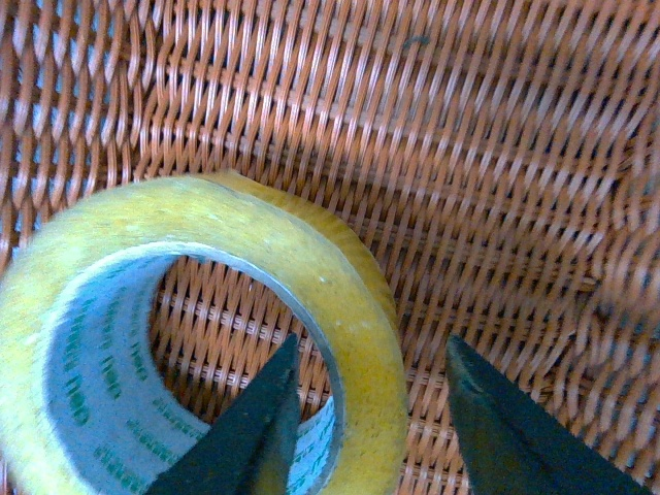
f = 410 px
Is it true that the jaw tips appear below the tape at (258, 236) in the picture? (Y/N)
Y
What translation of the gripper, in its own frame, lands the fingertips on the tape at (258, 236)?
left: 2.5 cm, up: 2.5 cm and forward: 1.0 cm
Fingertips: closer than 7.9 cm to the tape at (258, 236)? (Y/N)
Y
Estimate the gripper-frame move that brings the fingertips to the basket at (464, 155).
right: 4.0 cm, up: 2.7 cm and forward: 6.8 cm
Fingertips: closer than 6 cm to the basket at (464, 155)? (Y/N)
N
